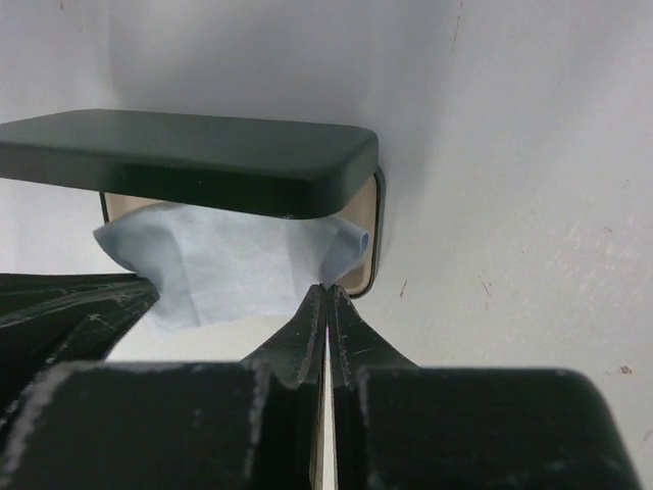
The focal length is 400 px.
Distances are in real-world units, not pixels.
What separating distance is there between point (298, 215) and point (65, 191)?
8.79 inches

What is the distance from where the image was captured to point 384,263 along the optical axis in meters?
0.202

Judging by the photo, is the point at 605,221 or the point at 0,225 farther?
the point at 0,225

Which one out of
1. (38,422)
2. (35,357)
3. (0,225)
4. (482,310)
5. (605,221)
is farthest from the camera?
(0,225)

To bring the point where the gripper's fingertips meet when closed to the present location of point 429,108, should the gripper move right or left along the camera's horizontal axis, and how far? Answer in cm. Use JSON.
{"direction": "right", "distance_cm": 4.3}

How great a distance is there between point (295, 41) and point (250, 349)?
0.178 metres

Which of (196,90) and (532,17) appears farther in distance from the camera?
(196,90)

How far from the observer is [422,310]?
20.3 centimetres

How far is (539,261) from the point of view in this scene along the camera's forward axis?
0.175m

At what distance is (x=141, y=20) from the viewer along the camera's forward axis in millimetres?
200

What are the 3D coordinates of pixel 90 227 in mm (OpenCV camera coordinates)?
(-161, -14, 265)

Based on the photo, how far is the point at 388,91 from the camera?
0.568 ft

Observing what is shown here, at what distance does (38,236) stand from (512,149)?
0.315 m

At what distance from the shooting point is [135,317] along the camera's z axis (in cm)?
17.8

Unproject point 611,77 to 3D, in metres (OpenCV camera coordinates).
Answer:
(0.102, -0.062, 0.144)

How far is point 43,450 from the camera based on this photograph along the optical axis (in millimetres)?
30

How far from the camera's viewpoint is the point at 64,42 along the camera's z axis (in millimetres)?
220

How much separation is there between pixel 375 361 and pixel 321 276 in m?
0.081

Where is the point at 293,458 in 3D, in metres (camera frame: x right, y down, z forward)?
(-0.005, 0.030, 0.057)

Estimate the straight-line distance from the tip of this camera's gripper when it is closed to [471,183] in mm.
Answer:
81

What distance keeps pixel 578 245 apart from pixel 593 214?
0.014 m

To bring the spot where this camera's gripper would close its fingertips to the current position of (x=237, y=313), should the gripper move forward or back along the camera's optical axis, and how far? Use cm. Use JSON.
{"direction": "forward", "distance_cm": 4.8}

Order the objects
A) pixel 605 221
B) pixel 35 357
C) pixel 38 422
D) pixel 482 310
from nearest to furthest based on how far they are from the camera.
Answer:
pixel 38 422 → pixel 35 357 → pixel 605 221 → pixel 482 310

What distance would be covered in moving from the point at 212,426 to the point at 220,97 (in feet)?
0.646

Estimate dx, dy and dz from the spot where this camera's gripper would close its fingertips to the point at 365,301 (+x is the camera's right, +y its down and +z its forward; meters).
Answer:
(0.020, 0.012, 0.063)

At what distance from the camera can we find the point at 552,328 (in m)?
0.182

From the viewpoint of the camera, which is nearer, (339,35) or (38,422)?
(38,422)
